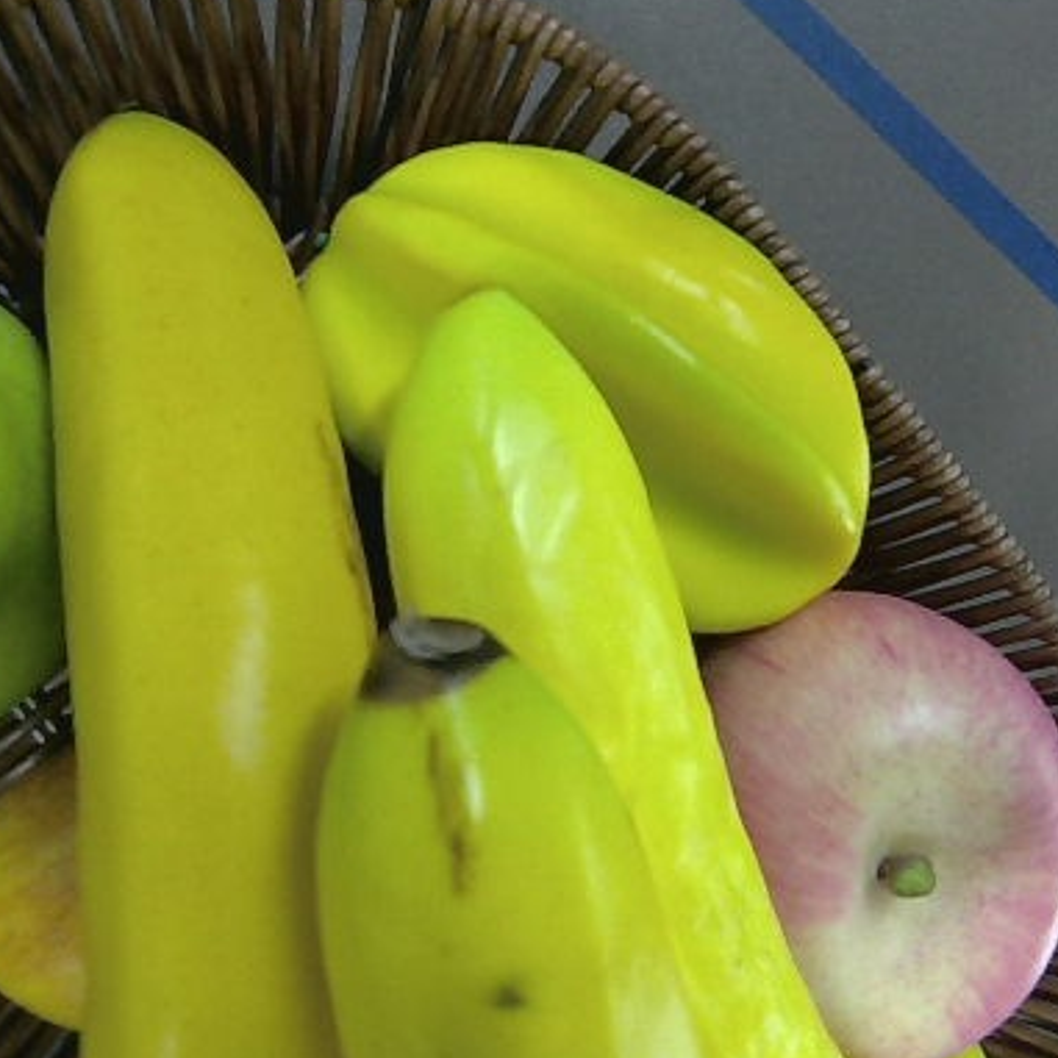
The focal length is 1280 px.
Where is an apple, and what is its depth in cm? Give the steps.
Position in the image: (898, 759)
Edges: (835, 593), (993, 1029)
Apparent size = sqrt((993 - 835)^2 + (1029 - 593)^2) = 464 px
Actual size: about 7.4 cm
Distance from the camera = focal length * actual size / apparent size = 1280 * 7.4 / 464 = 20.4 cm
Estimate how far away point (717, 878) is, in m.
0.15
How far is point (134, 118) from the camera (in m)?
0.20
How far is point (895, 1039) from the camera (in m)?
0.20
